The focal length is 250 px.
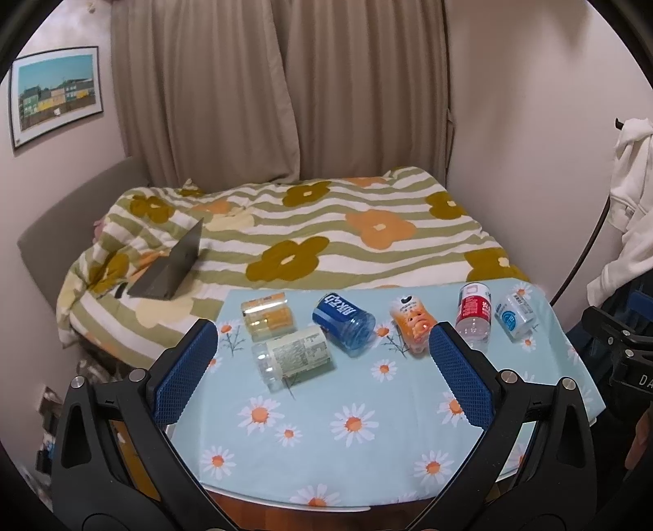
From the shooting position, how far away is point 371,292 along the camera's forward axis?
19.35 inches

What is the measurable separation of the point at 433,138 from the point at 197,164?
1577 mm

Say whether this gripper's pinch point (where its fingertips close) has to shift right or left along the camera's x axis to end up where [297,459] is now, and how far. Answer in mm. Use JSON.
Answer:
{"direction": "left", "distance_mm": 33}

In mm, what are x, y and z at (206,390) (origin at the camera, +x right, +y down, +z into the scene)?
(-186, 223, 324)

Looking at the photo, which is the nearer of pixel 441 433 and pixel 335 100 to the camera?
pixel 441 433

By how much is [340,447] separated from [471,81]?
1.54 meters

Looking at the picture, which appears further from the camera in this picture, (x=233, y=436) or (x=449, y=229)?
(x=449, y=229)

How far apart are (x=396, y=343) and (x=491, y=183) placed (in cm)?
104.2

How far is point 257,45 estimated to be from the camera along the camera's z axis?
3.374ft

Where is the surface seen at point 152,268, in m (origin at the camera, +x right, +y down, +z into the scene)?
(-0.722, 0.076, 0.880)

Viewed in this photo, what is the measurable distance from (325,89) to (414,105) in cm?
57.5

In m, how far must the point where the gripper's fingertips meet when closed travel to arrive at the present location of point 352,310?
0.26

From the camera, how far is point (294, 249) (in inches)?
36.56

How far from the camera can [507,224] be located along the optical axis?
91.1 centimetres

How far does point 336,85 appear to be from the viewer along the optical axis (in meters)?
1.24

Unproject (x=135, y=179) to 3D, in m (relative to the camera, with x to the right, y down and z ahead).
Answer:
(-1.258, -0.476, 1.285)

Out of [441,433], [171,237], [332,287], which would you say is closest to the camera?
[441,433]

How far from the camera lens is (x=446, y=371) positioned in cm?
9.2

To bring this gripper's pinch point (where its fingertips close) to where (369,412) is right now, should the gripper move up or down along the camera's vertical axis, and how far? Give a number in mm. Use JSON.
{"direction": "down", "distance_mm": 192}

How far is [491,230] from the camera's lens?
41.34 inches

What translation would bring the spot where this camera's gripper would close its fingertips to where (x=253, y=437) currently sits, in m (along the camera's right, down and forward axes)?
(-0.097, 0.223, 0.137)

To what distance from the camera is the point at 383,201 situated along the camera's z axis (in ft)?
3.93

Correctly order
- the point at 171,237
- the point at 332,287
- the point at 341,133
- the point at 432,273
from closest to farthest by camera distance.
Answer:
the point at 432,273
the point at 332,287
the point at 171,237
the point at 341,133

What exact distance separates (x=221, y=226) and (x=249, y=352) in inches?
32.06

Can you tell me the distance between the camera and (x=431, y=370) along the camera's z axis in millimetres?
336

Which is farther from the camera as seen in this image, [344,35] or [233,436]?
[344,35]

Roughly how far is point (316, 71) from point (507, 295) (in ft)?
4.74
